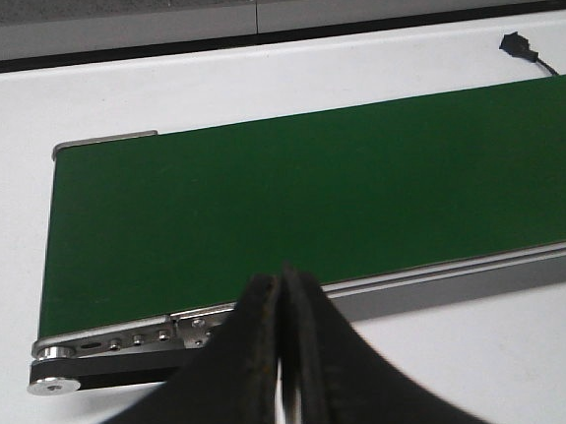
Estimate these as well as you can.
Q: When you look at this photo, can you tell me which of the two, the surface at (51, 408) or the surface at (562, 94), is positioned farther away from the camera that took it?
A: surface at (562, 94)
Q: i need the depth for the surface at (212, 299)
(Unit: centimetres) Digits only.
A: 29.7
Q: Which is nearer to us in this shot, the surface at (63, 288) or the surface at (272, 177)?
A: surface at (63, 288)
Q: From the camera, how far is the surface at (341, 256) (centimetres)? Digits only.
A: 31.4
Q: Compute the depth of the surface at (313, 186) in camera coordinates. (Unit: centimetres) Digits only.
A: 34.6
